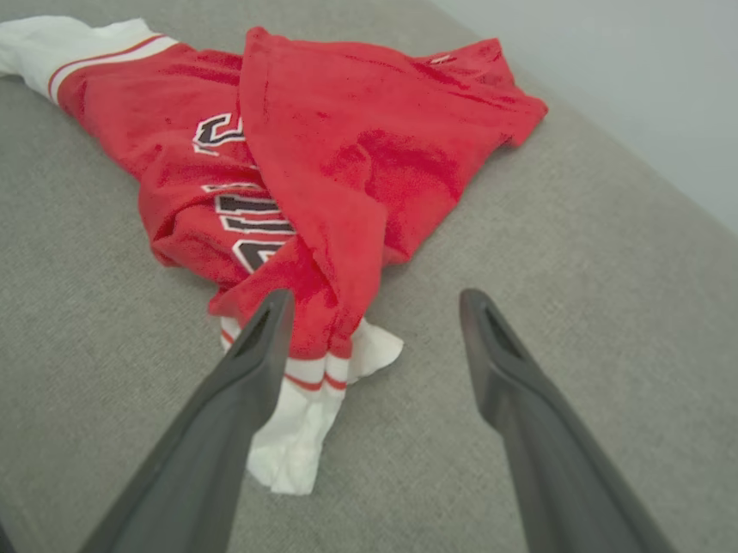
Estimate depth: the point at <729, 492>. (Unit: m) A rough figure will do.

Roughly 0.22 metres.

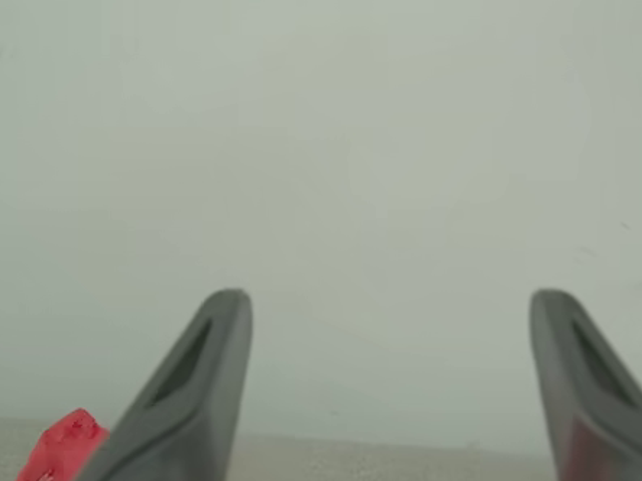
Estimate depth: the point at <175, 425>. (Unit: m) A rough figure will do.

Roughly 0.08 metres.

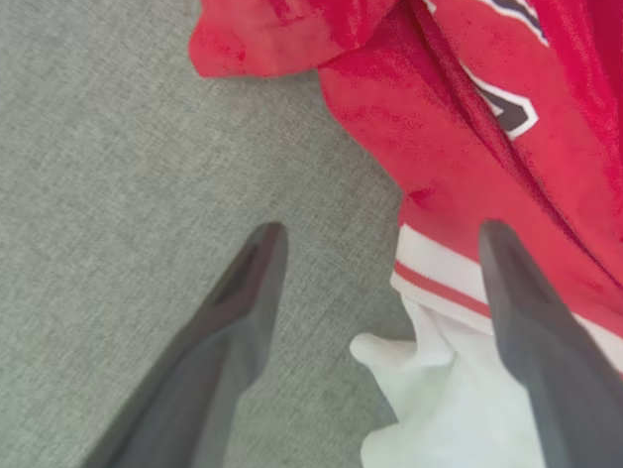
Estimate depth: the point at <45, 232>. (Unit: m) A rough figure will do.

Roughly 0.17 metres.

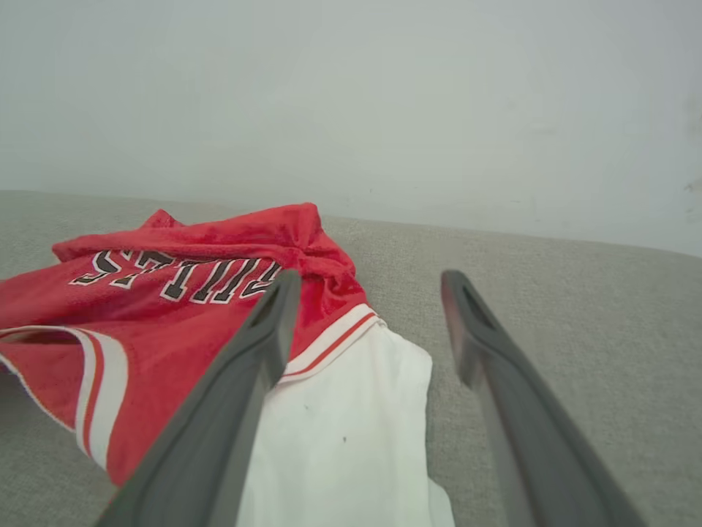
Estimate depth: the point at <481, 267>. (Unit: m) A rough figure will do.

Roughly 0.31 metres.

